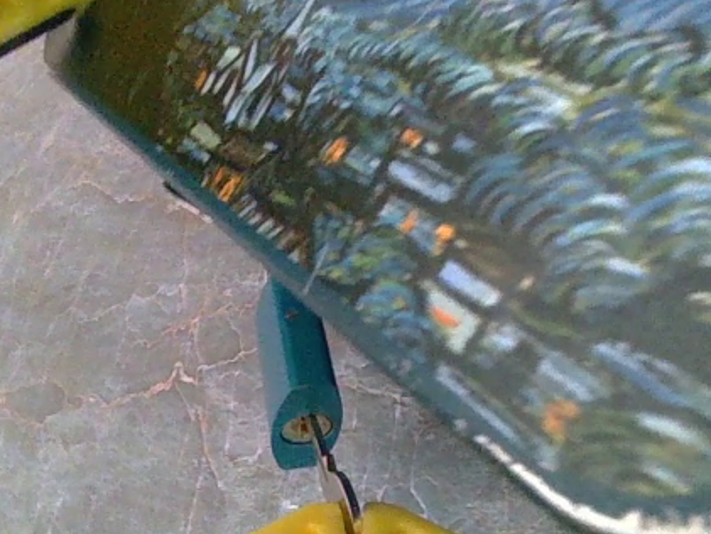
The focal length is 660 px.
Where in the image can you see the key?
(333,482)

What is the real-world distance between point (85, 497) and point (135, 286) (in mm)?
73

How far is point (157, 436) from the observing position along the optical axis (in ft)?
0.650

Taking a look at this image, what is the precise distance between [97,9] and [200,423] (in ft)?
0.362

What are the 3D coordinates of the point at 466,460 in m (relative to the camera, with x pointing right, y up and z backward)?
(0.022, -0.039, -0.130)

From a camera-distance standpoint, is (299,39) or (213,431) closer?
(299,39)

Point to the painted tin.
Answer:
(539, 178)

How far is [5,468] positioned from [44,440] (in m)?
0.028

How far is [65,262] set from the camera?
0.935 feet

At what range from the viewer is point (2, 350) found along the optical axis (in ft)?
0.970

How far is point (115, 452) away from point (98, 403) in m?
0.024

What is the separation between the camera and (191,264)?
8.67 inches

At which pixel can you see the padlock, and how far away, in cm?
(294, 372), 9.5 cm

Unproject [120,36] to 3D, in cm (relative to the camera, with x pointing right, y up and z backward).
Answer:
(-4.4, 4.3, -12.4)

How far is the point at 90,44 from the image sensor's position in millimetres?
133

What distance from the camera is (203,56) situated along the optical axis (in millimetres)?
100

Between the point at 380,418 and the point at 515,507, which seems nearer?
the point at 515,507

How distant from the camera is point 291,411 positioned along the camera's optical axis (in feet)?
0.318

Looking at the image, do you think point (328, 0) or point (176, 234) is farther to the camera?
point (176, 234)

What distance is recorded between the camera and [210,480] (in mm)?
177
